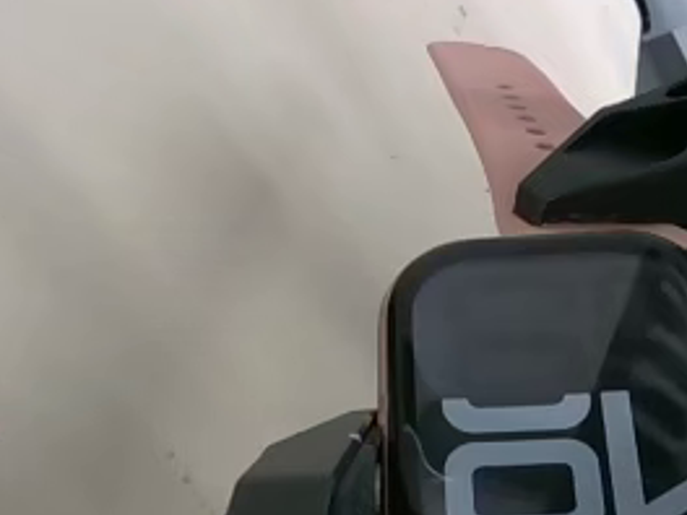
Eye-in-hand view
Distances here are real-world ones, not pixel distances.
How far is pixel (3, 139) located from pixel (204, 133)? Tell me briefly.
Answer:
Straight line: 2.0 inches.
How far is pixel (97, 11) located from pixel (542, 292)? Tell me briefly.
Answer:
Straight line: 5.1 inches.
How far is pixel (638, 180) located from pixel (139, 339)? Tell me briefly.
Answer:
Straight line: 3.8 inches.
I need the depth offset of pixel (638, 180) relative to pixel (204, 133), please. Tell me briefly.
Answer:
Looks like -4.1 inches.
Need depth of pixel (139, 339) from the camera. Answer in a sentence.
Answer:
Its depth is about 7.0 inches.
